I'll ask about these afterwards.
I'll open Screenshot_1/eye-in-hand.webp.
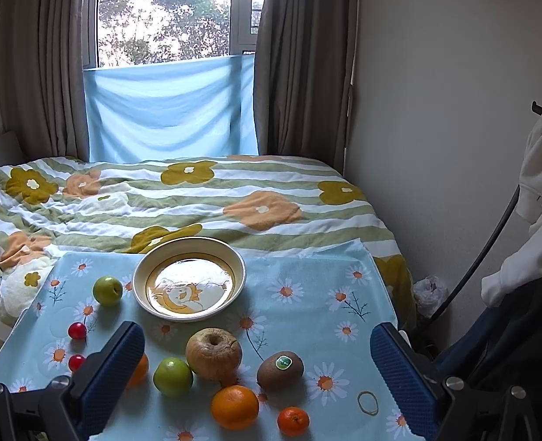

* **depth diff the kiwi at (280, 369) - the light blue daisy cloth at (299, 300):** -0.145 metres.
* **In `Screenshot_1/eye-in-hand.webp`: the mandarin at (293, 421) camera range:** 0.249 metres.
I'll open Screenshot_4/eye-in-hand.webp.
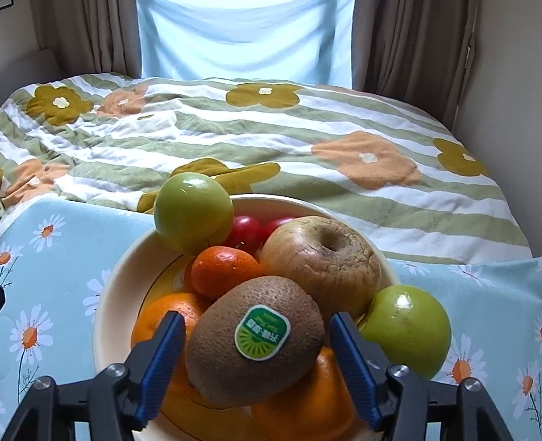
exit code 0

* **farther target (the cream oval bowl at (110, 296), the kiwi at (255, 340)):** The cream oval bowl.
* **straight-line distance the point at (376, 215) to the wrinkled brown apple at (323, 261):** 0.437 metres.
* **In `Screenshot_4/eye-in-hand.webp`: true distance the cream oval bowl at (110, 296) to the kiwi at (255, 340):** 0.116 metres.
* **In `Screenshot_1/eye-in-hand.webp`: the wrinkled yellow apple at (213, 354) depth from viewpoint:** 0.288 metres.
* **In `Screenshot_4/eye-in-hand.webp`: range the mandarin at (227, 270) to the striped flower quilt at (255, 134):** 0.642 metres.
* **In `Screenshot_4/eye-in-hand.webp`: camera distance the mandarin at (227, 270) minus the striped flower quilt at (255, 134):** -0.585 metres.
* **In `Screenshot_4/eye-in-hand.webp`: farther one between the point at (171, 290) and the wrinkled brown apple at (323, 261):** The point at (171, 290).
